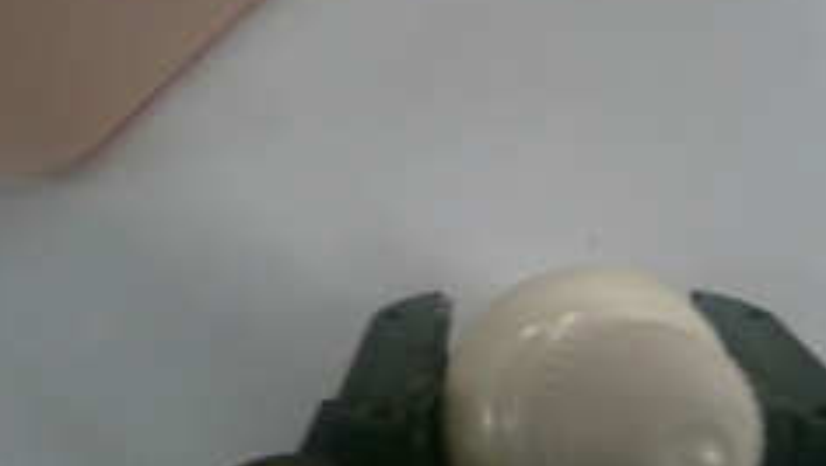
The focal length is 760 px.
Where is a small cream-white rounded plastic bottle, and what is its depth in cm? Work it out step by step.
Position in the image: (603, 415)
Opposite edges: (446, 416), (761, 416)
Size in pixels = 761 − 446 = 315 px
Real size ≈ 3.2 cm
Distance from the camera = focal length × real size ÷ size in pixels = 760 × 3.2 ÷ 315 = 7.7 cm
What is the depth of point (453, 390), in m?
0.084
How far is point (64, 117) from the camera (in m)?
0.126
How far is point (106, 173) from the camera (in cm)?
12.6
